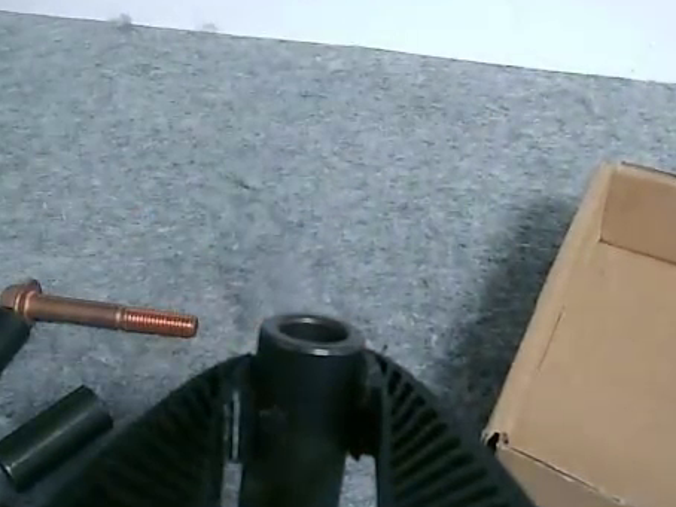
The distance from the camera to the spot at (x=588, y=461) is 22.4 cm.
The distance separating the spot at (x=468, y=134) and the spot at (x=547, y=399) is roughly 18.0 cm.
The spot at (x=468, y=134) has a depth from the camera of 37.8 cm.
The distance between the lens and the spot at (x=375, y=344) is 26.0 cm.
